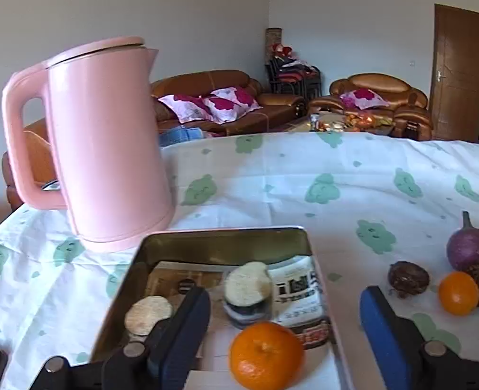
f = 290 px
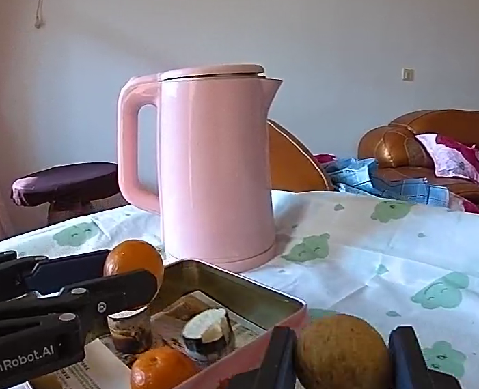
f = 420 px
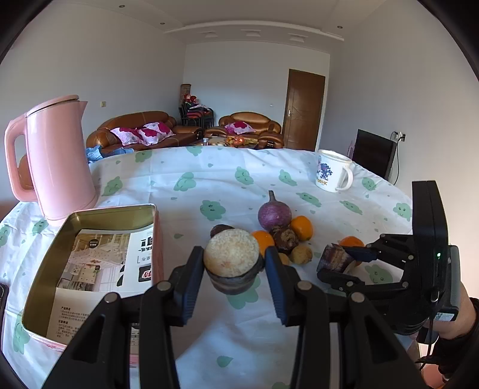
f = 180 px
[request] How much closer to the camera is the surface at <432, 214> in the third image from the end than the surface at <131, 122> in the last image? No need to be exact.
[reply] 1999 mm
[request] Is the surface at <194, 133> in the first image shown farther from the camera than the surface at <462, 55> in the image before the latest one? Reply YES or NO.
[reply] NO
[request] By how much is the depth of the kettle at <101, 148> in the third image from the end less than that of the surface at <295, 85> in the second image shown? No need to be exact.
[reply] 2368 mm
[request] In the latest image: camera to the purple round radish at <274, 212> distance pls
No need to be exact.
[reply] approximately 259 mm
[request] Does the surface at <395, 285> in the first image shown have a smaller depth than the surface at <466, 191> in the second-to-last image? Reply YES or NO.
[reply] YES
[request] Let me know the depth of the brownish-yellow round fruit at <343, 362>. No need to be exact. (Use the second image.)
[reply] approximately 99 mm
